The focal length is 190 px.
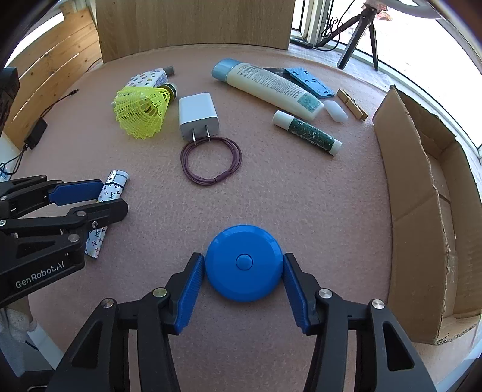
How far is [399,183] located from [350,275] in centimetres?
9.7

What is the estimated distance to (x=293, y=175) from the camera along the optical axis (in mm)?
150

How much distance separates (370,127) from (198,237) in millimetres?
241

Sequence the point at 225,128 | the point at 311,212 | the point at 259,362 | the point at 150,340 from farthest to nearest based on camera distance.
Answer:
1. the point at 225,128
2. the point at 311,212
3. the point at 259,362
4. the point at 150,340

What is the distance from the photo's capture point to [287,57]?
24.8 cm

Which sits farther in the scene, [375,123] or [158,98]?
[375,123]

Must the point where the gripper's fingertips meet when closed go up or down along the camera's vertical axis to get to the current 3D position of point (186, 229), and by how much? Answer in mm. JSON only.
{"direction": "up", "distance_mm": 21}

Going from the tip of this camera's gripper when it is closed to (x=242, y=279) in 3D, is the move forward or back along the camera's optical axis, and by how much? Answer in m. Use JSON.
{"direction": "back", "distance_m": 0.021}

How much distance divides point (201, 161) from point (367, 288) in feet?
0.578

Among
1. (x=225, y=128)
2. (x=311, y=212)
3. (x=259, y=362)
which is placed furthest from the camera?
(x=225, y=128)

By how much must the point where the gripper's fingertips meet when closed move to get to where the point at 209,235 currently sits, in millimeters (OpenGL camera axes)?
(-24, 18, -2)

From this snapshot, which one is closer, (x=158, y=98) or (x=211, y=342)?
(x=211, y=342)

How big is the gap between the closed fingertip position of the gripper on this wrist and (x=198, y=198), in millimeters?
59

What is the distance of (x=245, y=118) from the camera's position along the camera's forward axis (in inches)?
6.92

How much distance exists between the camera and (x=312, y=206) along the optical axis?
140 mm

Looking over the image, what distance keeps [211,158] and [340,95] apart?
0.674 feet

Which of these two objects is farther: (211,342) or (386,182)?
(386,182)

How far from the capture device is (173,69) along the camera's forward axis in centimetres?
21.3

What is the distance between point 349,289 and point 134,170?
0.692 ft

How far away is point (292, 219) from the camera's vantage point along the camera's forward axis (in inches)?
5.35

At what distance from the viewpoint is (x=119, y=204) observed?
0.120 meters

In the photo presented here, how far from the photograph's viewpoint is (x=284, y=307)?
0.112 metres

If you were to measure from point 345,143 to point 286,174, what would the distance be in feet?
0.280

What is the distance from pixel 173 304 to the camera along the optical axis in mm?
69

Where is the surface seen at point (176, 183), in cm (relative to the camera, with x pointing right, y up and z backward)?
(-5.4, 2.2, -14.7)

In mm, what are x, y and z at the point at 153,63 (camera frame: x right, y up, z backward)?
(-177, 290, -253)

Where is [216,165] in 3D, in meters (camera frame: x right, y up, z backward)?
(-0.022, 0.038, -0.154)
